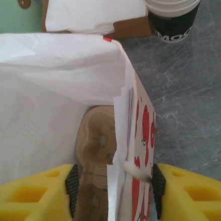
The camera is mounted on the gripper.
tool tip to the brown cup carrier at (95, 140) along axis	19.0 cm
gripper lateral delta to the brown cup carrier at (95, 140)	3.2 cm left
